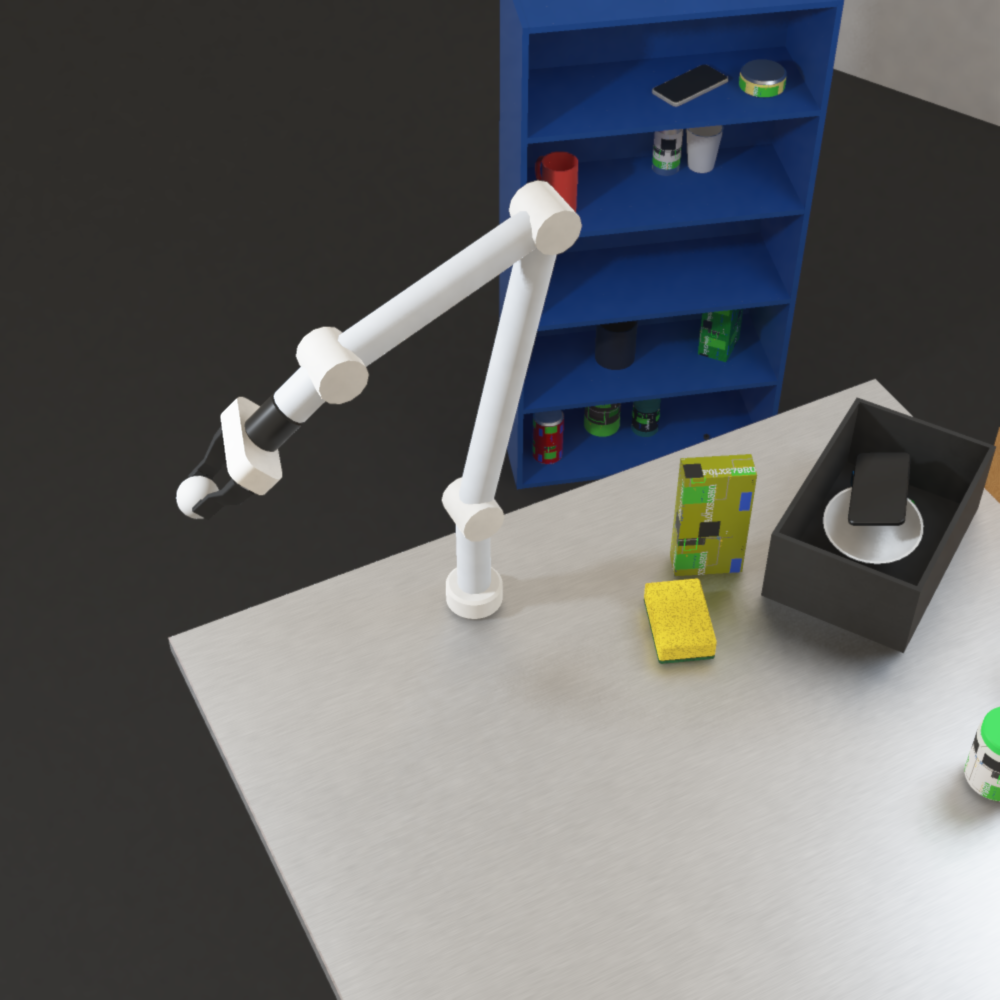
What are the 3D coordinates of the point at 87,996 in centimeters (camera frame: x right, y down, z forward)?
(-69.0, 83.1, 280.5)

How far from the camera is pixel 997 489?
287.9 cm

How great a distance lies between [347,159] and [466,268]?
2823mm

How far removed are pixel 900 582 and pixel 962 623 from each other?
6.49 inches

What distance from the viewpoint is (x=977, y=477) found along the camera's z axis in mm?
2220

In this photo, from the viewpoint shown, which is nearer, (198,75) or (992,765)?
(992,765)

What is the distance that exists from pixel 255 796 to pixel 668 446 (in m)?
1.894

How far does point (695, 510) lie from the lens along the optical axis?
216.7 cm

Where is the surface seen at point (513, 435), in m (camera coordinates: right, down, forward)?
(0.029, -0.138, 3.591)

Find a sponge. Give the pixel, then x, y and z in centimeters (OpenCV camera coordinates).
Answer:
[679, 621], at (23.1, 15.7, 216.0)

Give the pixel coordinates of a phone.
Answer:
(880,489)

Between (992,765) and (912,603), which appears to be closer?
(992,765)

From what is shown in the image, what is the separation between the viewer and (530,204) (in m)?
1.817

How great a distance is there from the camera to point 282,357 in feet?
12.942

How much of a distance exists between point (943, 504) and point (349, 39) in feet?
10.235

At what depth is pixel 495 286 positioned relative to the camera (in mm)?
4132

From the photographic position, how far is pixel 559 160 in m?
3.181

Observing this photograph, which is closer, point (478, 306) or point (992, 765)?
point (992, 765)

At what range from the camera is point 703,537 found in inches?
86.85
